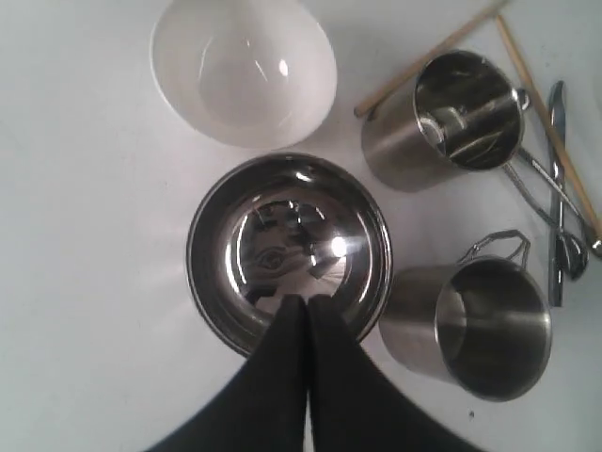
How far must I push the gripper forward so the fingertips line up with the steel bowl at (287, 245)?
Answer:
Still 0.143 m.
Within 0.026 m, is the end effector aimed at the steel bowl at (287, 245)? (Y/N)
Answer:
N
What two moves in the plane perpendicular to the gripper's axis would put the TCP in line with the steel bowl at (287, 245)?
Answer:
It's 0.009 m to the left and 0.045 m down in the gripper's frame.
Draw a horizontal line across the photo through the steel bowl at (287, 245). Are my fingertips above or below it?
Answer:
The fingertips appear below the steel bowl at (287, 245) in the photo.
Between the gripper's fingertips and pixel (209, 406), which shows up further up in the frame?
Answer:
In the frame, the gripper's fingertips appear further up.
